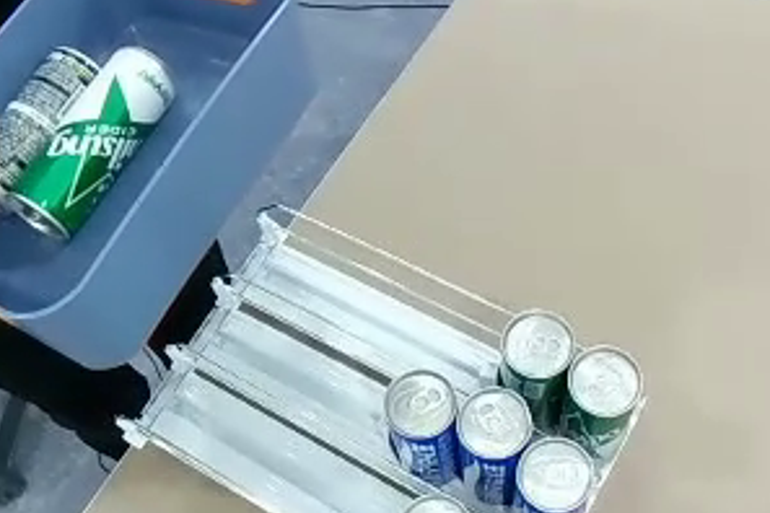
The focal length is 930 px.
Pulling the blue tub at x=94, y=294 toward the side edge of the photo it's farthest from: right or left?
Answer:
right
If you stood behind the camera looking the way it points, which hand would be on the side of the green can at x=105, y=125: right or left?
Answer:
left
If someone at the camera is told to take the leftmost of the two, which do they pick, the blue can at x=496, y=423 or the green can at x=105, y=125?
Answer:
the green can
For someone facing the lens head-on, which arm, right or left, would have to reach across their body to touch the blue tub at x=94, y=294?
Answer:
left
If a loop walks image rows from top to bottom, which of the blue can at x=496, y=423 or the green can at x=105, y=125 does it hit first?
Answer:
the green can
